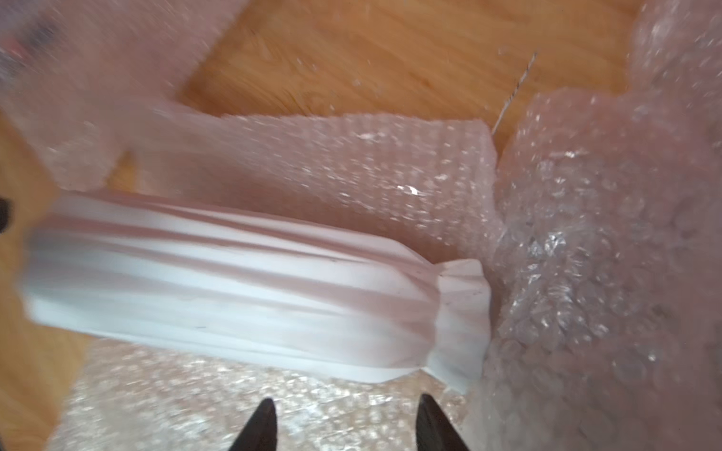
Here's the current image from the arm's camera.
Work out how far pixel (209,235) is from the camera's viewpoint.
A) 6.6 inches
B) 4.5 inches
A) 6.6 inches
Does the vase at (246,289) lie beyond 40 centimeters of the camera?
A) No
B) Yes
A) No
